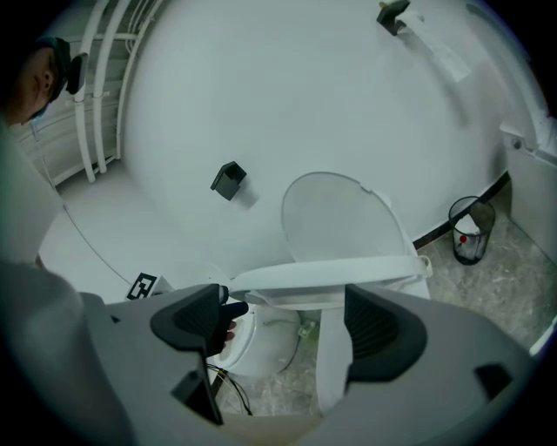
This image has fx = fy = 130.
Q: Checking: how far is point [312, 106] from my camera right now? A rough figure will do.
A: Around 41 centimetres
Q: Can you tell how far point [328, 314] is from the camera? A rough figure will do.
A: Around 39 centimetres
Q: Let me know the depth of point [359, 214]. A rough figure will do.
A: Around 31 centimetres
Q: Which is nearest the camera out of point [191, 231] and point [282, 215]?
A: Point [282, 215]
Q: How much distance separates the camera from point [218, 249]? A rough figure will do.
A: Around 116 centimetres
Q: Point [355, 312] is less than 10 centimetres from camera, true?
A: Yes
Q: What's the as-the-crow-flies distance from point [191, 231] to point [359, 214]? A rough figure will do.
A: Around 137 centimetres
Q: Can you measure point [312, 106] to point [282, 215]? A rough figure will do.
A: Around 45 centimetres
